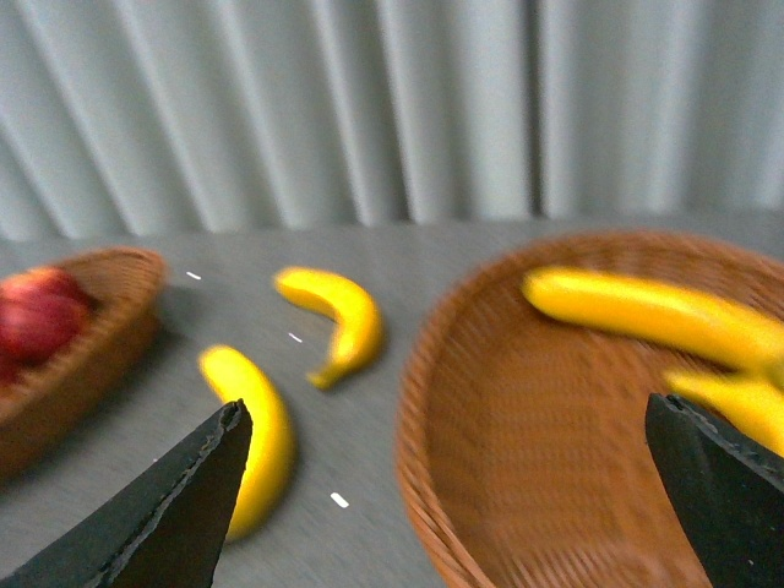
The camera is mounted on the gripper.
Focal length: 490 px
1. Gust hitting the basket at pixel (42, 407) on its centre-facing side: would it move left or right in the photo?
Left
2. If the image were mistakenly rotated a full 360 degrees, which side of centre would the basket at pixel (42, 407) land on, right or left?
Left
